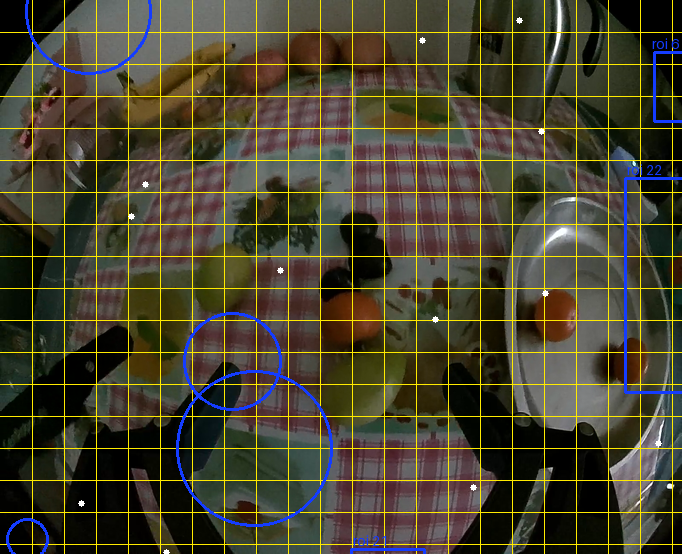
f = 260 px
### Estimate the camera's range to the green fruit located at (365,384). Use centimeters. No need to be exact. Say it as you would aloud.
Thirteen centimetres

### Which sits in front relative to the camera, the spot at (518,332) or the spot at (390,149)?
The spot at (518,332)

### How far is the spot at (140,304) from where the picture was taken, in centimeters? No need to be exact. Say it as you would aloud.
Twenty-one centimetres

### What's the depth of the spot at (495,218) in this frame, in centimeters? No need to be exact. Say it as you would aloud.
Eighteen centimetres

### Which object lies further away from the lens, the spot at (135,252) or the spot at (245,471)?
The spot at (135,252)

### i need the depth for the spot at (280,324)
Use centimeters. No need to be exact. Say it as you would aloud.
Eighteen centimetres

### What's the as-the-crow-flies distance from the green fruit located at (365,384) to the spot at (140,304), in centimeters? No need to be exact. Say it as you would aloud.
Twenty-three centimetres

